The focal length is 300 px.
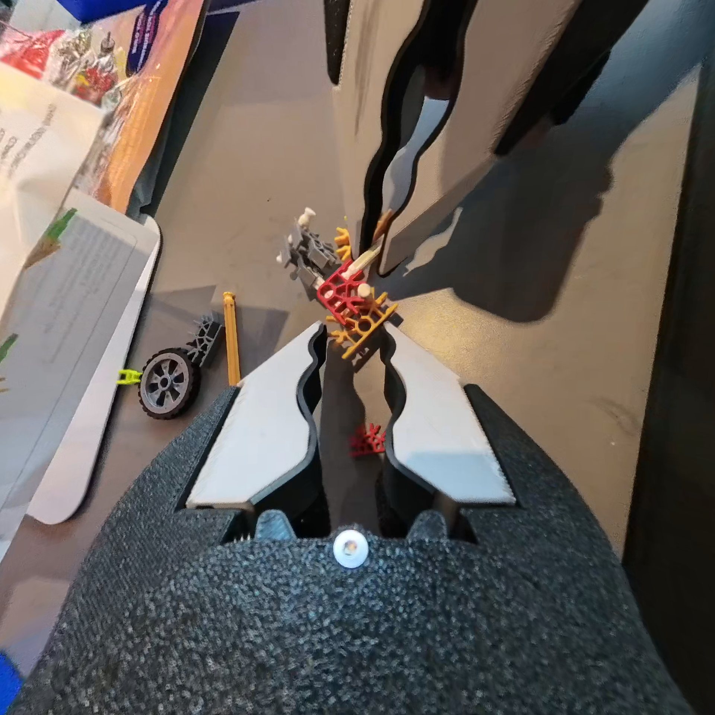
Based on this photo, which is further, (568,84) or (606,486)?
(606,486)

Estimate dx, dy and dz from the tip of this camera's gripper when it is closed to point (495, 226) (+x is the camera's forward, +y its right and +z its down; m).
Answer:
(0.002, 0.070, -0.052)

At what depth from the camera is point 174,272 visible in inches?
8.41

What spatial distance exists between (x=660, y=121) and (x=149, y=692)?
247 millimetres

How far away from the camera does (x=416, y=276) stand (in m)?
0.16

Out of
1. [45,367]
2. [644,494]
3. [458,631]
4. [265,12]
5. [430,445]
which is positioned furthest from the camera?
[265,12]

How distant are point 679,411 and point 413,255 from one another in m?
0.13

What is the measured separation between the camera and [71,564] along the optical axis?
0.636 feet

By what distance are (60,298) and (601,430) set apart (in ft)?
0.80

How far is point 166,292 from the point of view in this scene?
212 mm

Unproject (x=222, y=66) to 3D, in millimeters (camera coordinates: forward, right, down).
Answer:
(238, -107, -231)

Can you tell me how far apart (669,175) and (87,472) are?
36.1 centimetres

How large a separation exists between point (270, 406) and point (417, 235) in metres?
0.09

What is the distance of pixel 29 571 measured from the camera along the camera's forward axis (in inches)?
8.00

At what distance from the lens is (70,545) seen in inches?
7.76

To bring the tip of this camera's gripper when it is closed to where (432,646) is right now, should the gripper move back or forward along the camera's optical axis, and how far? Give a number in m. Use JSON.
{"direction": "back", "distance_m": 0.111}

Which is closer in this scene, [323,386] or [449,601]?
[449,601]

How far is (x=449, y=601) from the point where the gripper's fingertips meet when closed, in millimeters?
119

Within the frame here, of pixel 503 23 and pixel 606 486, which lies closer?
pixel 503 23

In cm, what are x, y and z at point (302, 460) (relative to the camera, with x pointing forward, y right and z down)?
(7.1, -1.3, 2.4)

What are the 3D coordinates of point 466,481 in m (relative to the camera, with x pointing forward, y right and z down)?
(0.066, 0.024, 0.027)

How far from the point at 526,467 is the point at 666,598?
0.09 m

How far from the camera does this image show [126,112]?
226mm

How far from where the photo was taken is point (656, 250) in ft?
0.43

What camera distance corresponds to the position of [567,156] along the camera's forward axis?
14.9cm

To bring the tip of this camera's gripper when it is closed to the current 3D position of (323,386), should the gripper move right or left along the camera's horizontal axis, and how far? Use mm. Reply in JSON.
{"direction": "left", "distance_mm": 19}

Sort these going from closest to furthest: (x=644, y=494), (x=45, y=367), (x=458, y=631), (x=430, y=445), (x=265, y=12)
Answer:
1. (x=458, y=631)
2. (x=430, y=445)
3. (x=644, y=494)
4. (x=45, y=367)
5. (x=265, y=12)
